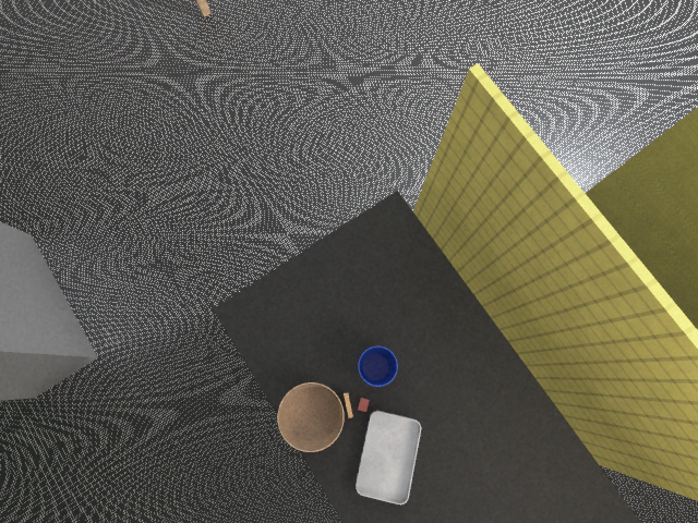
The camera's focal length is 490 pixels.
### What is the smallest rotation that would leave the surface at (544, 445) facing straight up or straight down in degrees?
0

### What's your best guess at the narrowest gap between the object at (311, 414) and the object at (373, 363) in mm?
66

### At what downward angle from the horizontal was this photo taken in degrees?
77

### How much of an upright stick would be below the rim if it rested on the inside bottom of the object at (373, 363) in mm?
102

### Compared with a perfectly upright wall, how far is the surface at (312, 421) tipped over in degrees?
90

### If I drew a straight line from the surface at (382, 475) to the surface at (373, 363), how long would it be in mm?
253

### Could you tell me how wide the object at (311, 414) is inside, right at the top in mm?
141

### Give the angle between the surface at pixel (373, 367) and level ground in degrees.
0

